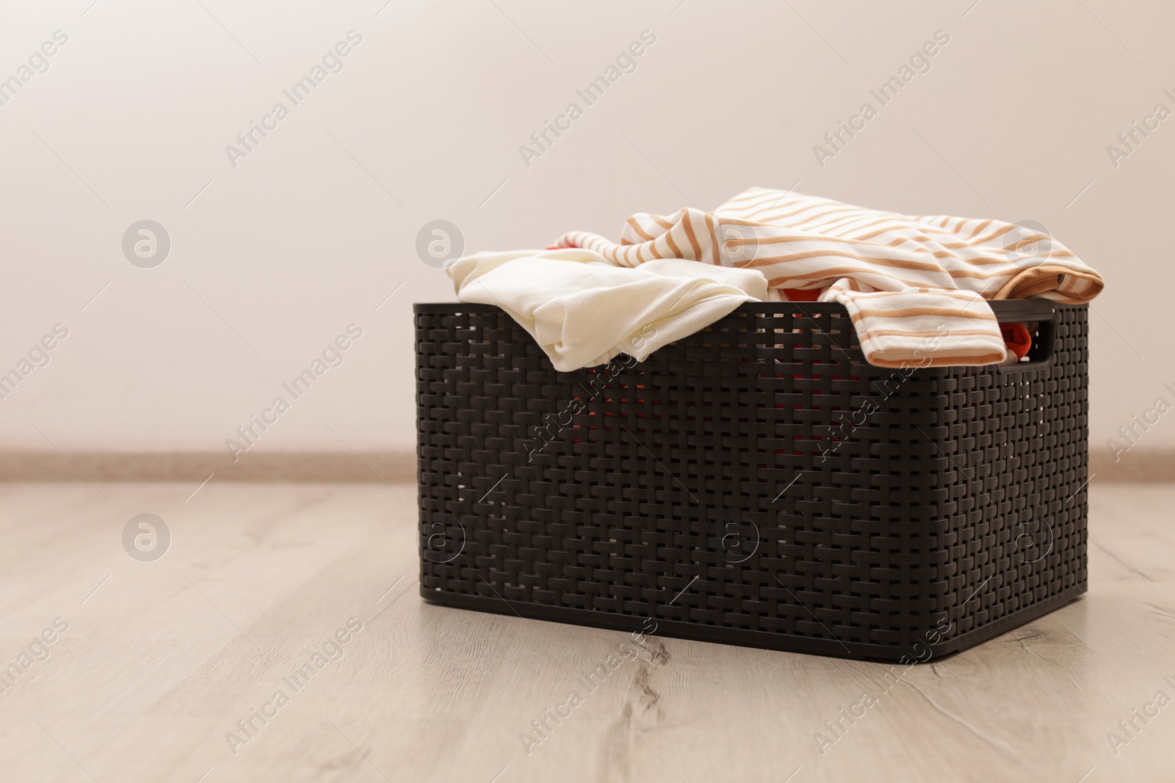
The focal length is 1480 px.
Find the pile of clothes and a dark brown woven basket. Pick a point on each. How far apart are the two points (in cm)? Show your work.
Pile of clothes: pixel (781, 263), depth ≈ 95.3 cm
Dark brown woven basket: pixel (753, 483), depth ≈ 93.5 cm
Offset across the image ≈ 14.2 cm
Depth offset = 95.3 - 93.5 = 1.8 cm
Straight-line distance = √(offset across the image² + depth offset²) = √(14.2² + 1.8²) = 14.3 cm
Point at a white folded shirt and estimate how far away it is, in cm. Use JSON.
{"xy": [603, 299], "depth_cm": 93.7}
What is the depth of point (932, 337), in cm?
88.0
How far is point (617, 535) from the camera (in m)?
0.984
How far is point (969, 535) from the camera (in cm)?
92.9
